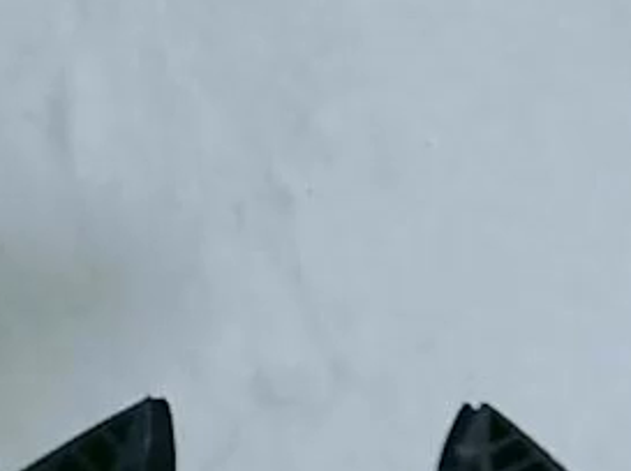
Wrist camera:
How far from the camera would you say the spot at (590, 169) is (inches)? approx. 7.7 inches
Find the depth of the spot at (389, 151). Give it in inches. approx. 7.7 inches
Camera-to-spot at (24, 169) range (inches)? approx. 7.6 inches
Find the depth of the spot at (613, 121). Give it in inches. approx. 7.7 inches
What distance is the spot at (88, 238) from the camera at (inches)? approx. 7.6 inches
